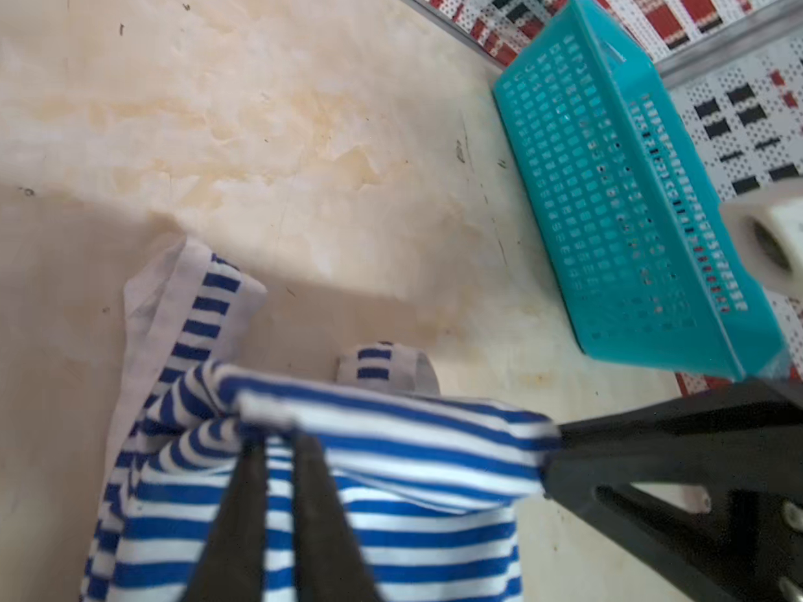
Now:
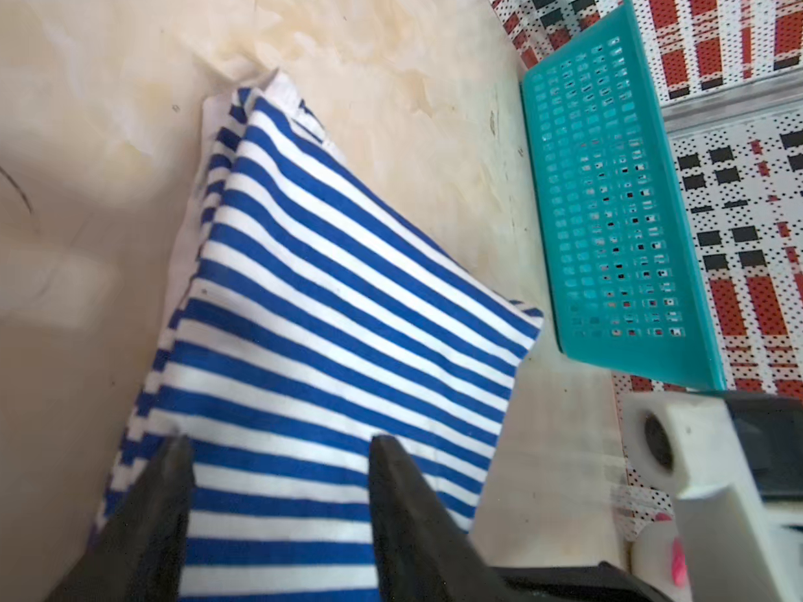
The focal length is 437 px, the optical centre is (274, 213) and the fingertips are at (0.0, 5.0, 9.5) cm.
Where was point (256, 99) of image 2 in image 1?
[170, 268]
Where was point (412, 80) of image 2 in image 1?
[351, 159]
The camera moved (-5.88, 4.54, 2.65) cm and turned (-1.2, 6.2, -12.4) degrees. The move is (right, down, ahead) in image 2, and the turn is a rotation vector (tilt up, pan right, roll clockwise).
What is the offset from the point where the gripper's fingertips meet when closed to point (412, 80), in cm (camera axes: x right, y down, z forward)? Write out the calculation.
Match in image 1: (351, 159)
Lens distortion: small
Without the rotation = (351, 159) rotated by (1.2, -6.2, 12.4) degrees = (314, 163)
Shift in x = 314 - 412 = -98 px
Pixels from centre = 314 - 274 = 40 px
Depth = (focal length * move right - pixels from centre * move ahead) / shift = (437 * (-5.88) - 40 * 2.65) / (-98) = (-2569.56 - 106) / (-98) = -2675.56 / (-98) = 27.3 cm
Right of the camera: about 8.6 cm
Down from the camera: about -7.8 cm
Offset = (right, down, depth) - fingertips = (8.6, -7.8, 27.3) - (0.0, 5.0, 9.5) = (8.6, -12.8, 17.8) cm
If I closed now, would that point be between the fingertips? no
